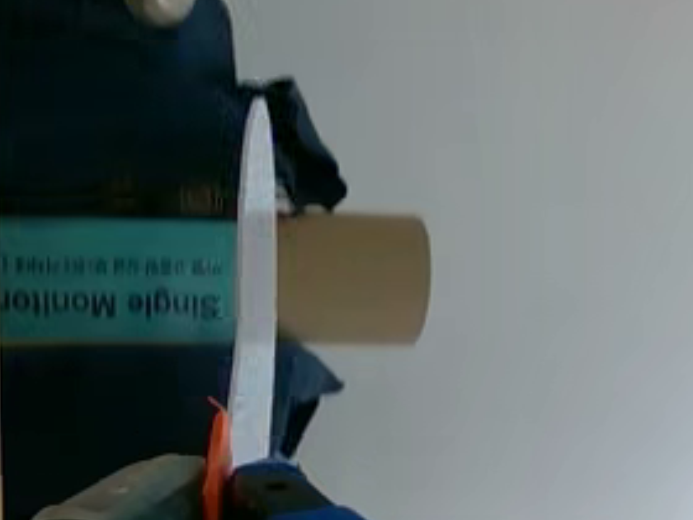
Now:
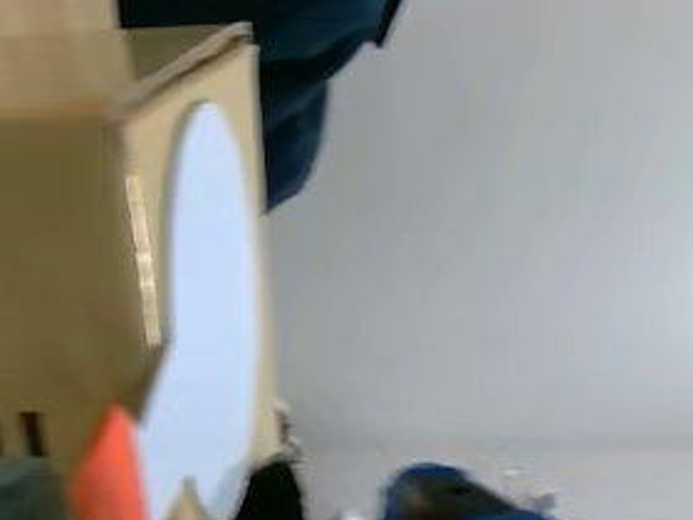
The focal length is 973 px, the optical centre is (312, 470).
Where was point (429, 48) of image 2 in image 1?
[365, 405]
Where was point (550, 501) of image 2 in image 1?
out of view
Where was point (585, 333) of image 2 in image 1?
out of view
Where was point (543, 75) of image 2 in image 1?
[473, 434]
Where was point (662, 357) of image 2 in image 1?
out of view
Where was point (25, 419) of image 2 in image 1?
out of view
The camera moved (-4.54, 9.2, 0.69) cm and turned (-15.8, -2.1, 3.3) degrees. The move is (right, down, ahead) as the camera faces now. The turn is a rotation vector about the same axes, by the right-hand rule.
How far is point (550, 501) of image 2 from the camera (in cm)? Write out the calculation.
In image 1: out of view, so can't triangulate
Depth by eye ≈ 252.6 cm
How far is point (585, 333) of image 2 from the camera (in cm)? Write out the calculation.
In image 1: out of view, so can't triangulate
Depth by eye ≈ 194.3 cm
